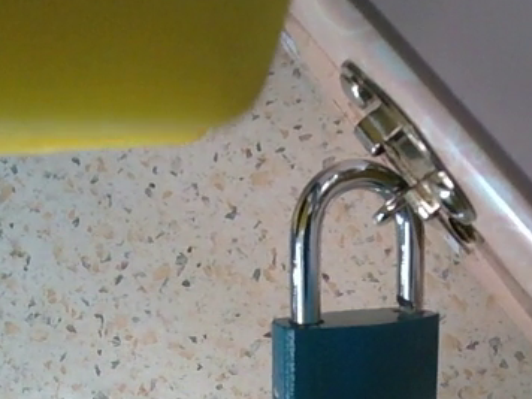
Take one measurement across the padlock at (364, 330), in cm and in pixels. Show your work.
Physical size ≈ 2.4 cm
Edge pixels: (272, 330), (438, 330)
Size in pixels = 438 - 272 = 166 px
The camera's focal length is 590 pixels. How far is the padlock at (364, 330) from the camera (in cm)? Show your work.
Depth = focal length * physical size / size in pixels = 590 * 2.4 / 166 = 8.5 cm
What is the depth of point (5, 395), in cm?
15.6
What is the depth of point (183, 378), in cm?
14.7
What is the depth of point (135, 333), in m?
0.151
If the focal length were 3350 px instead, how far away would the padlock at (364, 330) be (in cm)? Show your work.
Depth = focal length * physical size / size in pixels = 3350 * 2.4 / 166 = 48.4 cm
